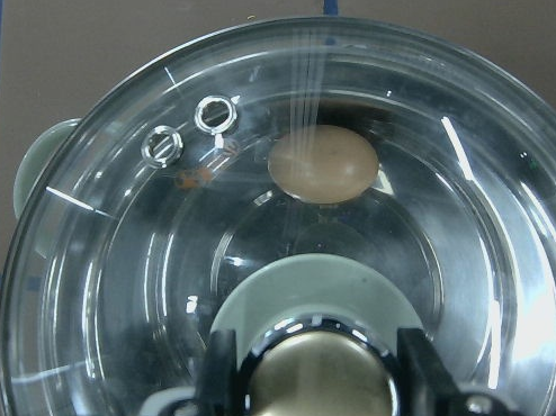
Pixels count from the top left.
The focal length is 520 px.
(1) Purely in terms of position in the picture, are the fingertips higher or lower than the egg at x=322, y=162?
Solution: The fingertips are lower in the picture.
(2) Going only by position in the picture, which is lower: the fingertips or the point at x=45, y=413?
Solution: The point at x=45, y=413 is lower in the picture.
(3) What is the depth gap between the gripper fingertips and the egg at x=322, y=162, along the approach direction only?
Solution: Estimated 12.5 centimeters.
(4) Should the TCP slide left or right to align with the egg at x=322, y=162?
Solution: The answer is right.
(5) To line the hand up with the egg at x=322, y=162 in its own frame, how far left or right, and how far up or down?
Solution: Go 1.2 centimeters to the right and 5.1 centimeters up.
